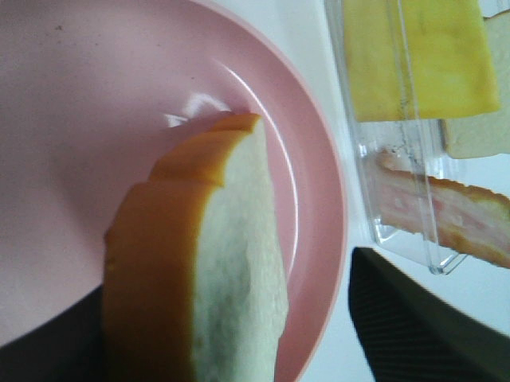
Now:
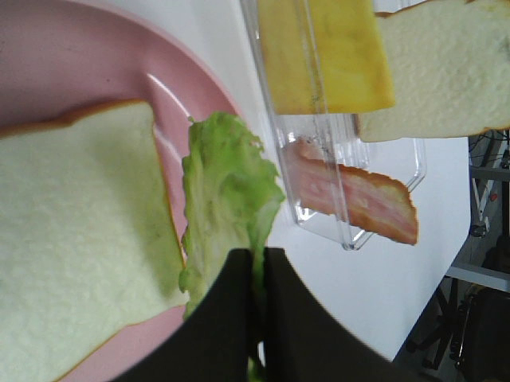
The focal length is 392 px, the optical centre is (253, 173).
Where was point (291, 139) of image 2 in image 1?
[373, 148]
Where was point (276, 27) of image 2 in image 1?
[362, 29]
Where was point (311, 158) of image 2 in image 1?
[395, 169]
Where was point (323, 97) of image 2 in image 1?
[413, 101]
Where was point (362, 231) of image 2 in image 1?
[453, 254]
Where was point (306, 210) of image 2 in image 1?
[387, 227]
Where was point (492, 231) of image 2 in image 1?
out of view
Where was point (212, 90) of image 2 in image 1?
[294, 89]
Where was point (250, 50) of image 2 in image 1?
[332, 54]
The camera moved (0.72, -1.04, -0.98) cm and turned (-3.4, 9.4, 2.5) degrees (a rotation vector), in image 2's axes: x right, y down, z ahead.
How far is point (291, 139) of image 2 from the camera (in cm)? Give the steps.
Same point in image 1: (373, 148)
Lens distortion: small
Without the rotation = (373, 148) rotated by (3.4, -9.4, -2.5) degrees = (304, 122)
Parallax in y = 122 − 139 = -17 px
Pixels from centre = 122 − 173 = -51 px
Depth = (focal length × move down − pixels from centre × move ahead) ÷ parallax = (392 × (-1.04) − (-51) × (-0.98)) ÷ (-17) = (-407.68 − 49.98) ÷ (-17) = -457.66 ÷ (-17) = 26.9 cm
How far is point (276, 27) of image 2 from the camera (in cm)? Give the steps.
Same point in image 1: (362, 29)
Lens distortion: small
Without the rotation = (362, 29) rotated by (3.4, -9.4, -2.5) degrees = (290, 4)
Parallax in y = 4 − 27 = -23 px
Pixels from centre = 4 − 173 = -169 px
Depth = (focal length × move down − pixels from centre × move ahead) ÷ parallax = (392 × (-1.04) − (-169) × (-0.98)) ÷ (-23) = (-407.68 − 165.62) ÷ (-23) = -573.3 ÷ (-23) = 24.9 cm
